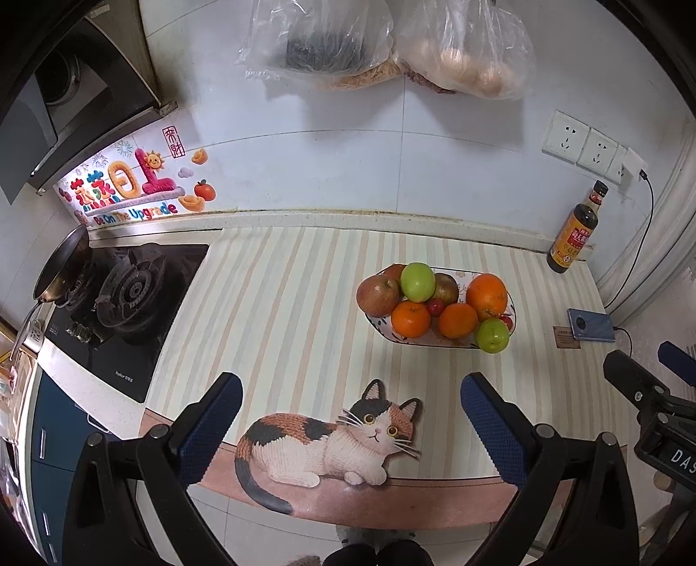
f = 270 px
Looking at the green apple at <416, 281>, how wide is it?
Maybe 5.5cm.

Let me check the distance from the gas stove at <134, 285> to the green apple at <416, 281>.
About 65.5cm, straight-line.

